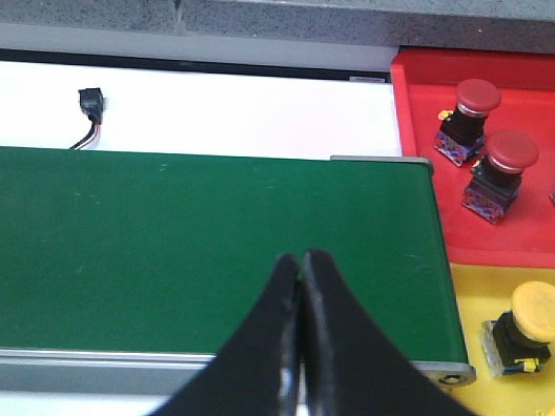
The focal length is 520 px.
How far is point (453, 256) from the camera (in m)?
0.381
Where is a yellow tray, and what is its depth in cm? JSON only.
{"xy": [484, 289], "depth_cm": 38.9}
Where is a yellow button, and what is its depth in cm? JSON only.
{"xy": [545, 313], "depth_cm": 30.5}
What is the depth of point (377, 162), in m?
0.390
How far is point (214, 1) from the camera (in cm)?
48.5
